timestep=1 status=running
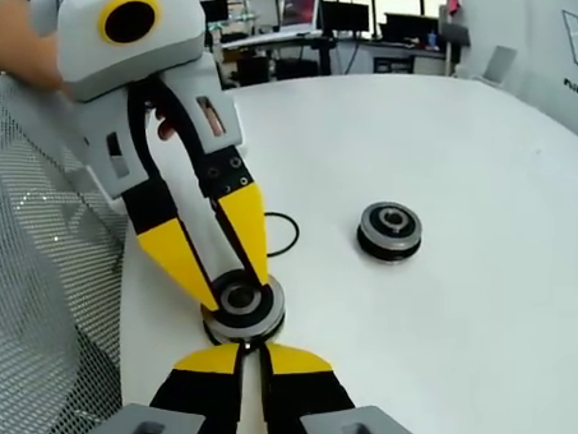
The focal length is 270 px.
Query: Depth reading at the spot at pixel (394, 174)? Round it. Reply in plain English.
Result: The camera sees the spot at pixel (394, 174) at a depth of 0.24 m.
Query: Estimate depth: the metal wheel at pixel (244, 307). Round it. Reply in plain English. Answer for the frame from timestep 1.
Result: Looking through the camera, the metal wheel at pixel (244, 307) is about 0.12 m away.
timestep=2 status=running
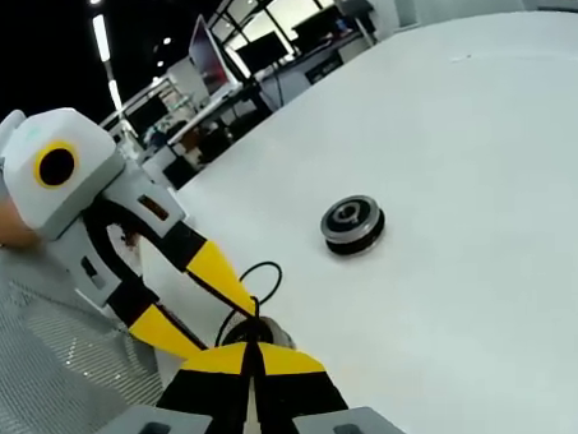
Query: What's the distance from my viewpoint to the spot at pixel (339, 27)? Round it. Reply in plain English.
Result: Relative to the camera, the spot at pixel (339, 27) sits at a depth of 2.07 m.
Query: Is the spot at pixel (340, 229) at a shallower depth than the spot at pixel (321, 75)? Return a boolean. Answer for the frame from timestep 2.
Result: True
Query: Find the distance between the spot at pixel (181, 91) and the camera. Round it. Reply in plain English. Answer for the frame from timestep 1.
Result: The scene depth at the spot at pixel (181, 91) is 0.11 m.
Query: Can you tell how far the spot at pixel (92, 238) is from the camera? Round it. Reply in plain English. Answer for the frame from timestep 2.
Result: Measured from the camera, the spot at pixel (92, 238) is 0.14 m away.
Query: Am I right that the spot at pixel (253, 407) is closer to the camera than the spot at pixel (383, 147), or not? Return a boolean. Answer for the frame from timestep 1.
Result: True
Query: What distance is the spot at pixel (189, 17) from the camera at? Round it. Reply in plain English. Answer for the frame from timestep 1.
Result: The camera is separated from the spot at pixel (189, 17) by 0.08 m.
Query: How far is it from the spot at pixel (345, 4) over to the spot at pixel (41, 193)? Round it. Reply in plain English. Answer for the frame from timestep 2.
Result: The spot at pixel (345, 4) and the spot at pixel (41, 193) are 2.57 m apart.
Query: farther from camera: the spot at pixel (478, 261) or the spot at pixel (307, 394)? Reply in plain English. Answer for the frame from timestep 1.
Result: As for the spot at pixel (478, 261) and the spot at pixel (307, 394), the farther away is the spot at pixel (478, 261).
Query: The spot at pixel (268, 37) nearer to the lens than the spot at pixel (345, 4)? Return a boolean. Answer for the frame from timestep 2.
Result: False
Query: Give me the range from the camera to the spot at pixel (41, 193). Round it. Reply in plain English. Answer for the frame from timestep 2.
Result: Seen from the camera, the spot at pixel (41, 193) lies at a depth of 0.10 m.
